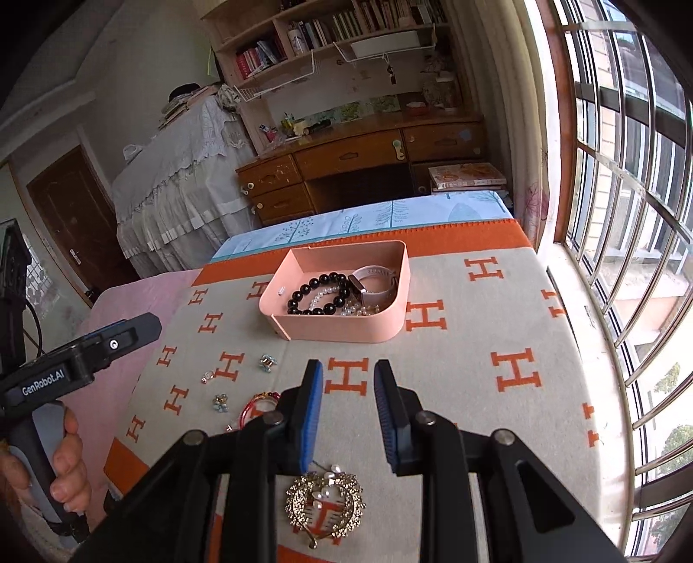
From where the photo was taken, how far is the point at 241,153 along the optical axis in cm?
126.4

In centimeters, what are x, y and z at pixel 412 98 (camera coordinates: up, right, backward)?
(111.9, 36.2, -114.3)

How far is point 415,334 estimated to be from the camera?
0.921 feet

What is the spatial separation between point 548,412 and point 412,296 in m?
0.209

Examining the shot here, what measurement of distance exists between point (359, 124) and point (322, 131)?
0.760 ft

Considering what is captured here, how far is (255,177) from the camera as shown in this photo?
3.840ft

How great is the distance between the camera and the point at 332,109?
4.234 ft

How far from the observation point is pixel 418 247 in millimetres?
382

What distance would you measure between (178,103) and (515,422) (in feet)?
6.477

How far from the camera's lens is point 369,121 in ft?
3.565

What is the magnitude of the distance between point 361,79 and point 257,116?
0.641 meters

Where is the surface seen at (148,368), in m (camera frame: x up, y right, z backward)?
(-0.131, -0.372, -0.380)

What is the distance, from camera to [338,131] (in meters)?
1.071

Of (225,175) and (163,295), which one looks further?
(225,175)

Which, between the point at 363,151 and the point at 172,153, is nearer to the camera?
the point at 363,151

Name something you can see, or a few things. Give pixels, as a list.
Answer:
- barred window [628,217]

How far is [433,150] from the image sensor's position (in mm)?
910

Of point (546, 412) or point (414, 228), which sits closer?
point (546, 412)
